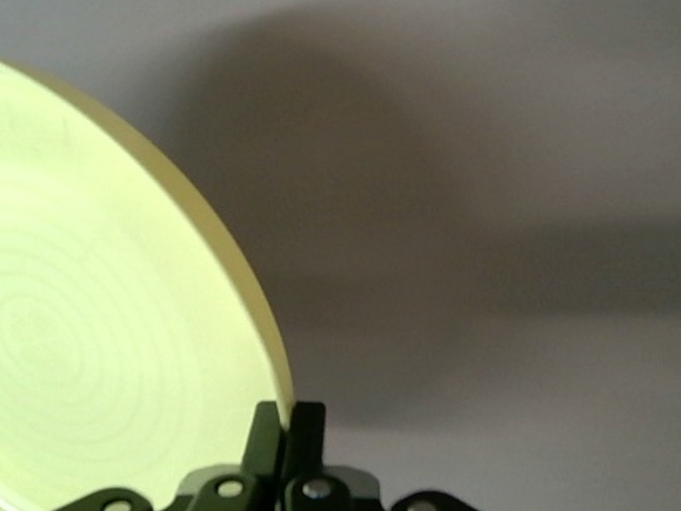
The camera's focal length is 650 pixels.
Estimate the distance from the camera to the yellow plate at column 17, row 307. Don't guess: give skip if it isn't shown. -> 18.7 cm
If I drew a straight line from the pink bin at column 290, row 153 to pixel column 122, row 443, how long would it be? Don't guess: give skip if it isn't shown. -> skip
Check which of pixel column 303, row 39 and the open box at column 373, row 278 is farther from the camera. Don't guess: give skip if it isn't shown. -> skip
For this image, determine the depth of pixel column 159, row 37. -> 24.9 cm
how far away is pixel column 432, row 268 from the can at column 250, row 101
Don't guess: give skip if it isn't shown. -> skip
